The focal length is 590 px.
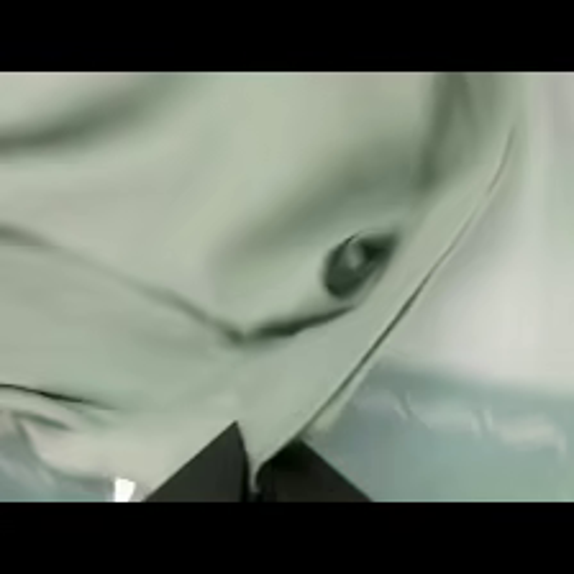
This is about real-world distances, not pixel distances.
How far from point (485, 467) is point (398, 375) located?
0.055m

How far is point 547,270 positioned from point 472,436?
8.1cm

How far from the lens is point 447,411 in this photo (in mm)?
265

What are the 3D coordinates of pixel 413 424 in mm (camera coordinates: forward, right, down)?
(276, 77, 49)

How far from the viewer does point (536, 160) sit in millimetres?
216

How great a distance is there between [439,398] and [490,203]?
0.292 ft

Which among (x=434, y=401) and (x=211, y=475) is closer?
(x=211, y=475)

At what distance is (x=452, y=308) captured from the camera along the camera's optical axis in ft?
0.823

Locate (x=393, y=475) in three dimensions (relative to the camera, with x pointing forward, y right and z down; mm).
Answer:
(288, 71, 76)

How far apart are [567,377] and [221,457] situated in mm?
153

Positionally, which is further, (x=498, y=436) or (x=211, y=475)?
(x=498, y=436)

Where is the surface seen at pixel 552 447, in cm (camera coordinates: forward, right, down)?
(24.2, 12.4, 5.2)

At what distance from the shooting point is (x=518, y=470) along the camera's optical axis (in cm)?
25.2

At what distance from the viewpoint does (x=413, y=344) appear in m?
0.265

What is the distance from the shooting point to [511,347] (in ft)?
0.791

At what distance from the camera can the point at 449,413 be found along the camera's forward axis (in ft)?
0.868

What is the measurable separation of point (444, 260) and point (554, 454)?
0.300 feet

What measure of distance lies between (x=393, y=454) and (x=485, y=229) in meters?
0.117

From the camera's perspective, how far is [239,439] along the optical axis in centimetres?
17.4

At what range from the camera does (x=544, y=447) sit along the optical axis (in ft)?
0.799

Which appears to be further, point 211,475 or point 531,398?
point 531,398
